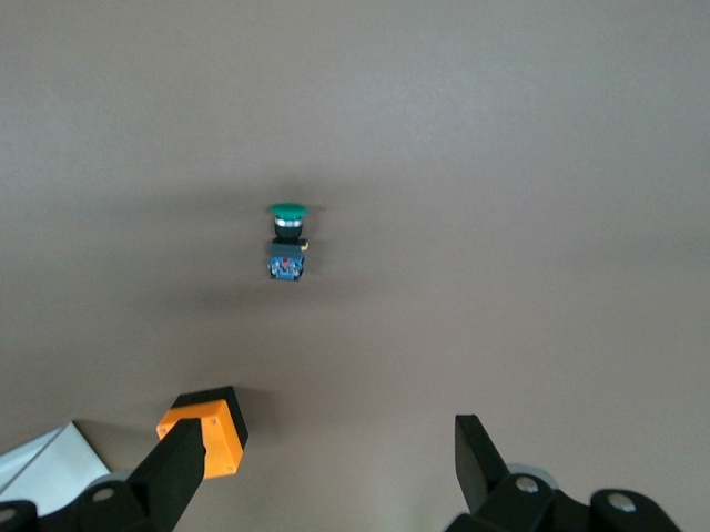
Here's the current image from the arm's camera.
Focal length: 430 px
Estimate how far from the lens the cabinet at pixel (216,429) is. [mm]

470 mm

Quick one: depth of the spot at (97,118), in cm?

43.5 cm

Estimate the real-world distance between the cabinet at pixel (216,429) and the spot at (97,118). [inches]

13.8 in

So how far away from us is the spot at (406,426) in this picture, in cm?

54.3 cm

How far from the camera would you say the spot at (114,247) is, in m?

0.474 m

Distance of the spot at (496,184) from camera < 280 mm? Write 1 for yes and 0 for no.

0

